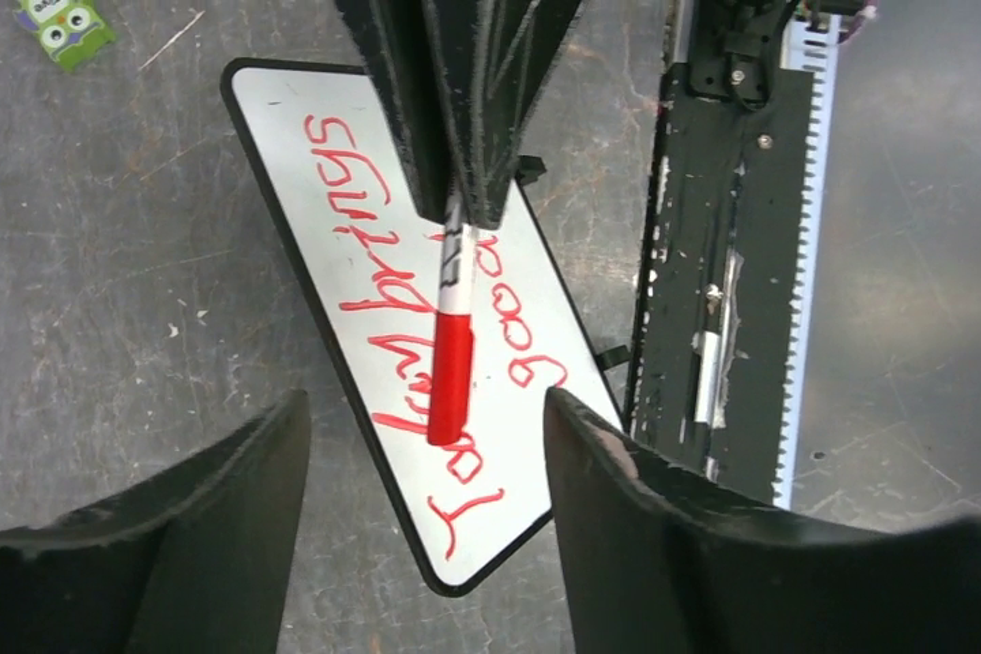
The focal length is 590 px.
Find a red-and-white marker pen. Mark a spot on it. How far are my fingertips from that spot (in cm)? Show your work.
Where the fingertips would meet: at (425, 403), depth ~ 14.9 cm
Red-and-white marker pen: at (454, 316), depth ~ 17.3 cm
Ahead = object depth - fingertip depth = 17.3 - 14.9 = 2.4 cm
Right of the fingertips ~ 0.8 cm
Down from the fingertips ~ -2.2 cm
Straight-line distance = sqrt(ahead**2 + right**2 + down**2) = sqrt(2.4**2 + 0.8**2 + (-2.2)**2) = 3.4 cm
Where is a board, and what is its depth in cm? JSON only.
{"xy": [469, 487], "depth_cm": 31.5}
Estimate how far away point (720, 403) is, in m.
0.448
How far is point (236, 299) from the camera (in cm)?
45.2
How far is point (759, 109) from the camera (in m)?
0.459
